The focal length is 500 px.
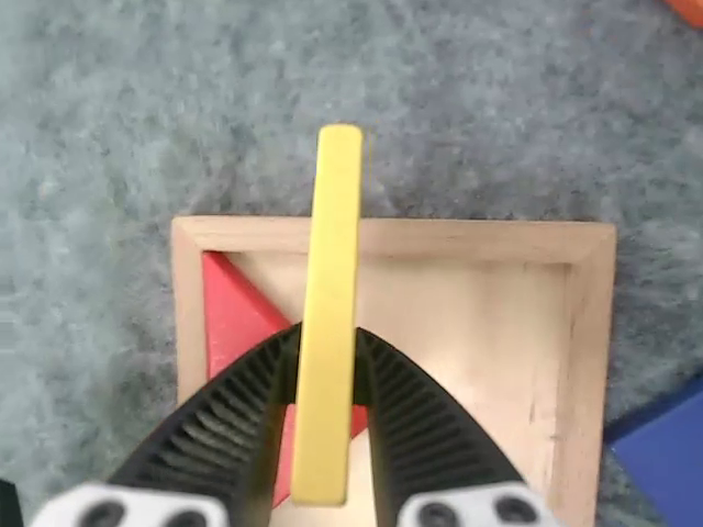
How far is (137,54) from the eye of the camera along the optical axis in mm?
159

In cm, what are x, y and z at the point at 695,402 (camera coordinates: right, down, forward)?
(9.2, 3.8, 13.1)

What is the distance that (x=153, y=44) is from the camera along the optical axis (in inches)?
6.22

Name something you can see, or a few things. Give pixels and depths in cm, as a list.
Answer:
- tray (395, 235): 13.8 cm
- red triangle (233, 313): 15.0 cm

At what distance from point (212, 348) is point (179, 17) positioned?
103 mm

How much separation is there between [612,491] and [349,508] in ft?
0.260

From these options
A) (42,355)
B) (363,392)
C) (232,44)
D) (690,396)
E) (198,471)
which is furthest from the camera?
(42,355)

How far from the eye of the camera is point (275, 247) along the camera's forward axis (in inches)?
5.73

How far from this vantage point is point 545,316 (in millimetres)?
139

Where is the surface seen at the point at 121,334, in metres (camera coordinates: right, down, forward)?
(-0.077, 0.026, 0.172)

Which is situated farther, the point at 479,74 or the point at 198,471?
the point at 479,74

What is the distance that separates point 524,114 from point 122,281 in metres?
0.137

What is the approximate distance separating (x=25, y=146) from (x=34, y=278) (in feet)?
0.150

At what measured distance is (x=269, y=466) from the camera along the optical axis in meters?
0.094

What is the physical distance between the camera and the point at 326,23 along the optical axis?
0.146 m

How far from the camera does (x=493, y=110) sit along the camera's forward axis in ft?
0.457

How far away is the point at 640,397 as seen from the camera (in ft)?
0.463

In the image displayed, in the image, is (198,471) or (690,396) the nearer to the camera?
(198,471)
